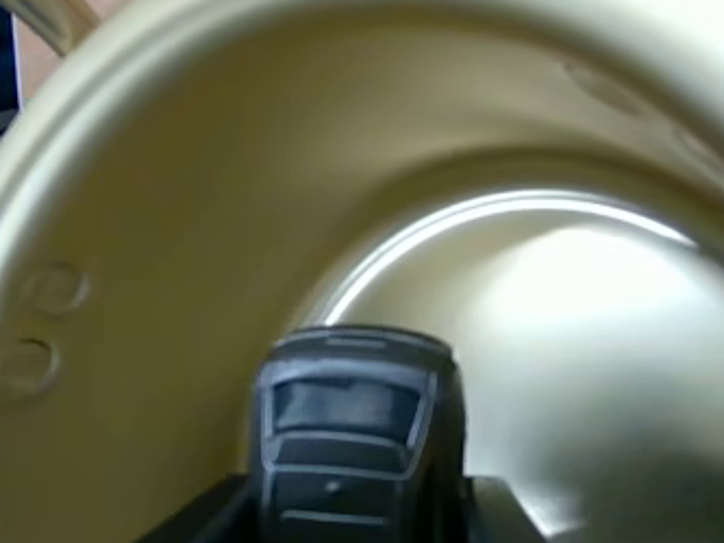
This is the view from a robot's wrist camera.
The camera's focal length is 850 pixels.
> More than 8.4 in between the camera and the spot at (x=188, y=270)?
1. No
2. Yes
1. No
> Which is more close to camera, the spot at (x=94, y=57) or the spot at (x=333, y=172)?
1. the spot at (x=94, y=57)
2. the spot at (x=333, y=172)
1. the spot at (x=94, y=57)
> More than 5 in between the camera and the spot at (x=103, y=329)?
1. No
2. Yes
2. Yes
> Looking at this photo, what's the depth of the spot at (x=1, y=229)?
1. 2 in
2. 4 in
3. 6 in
3. 6 in
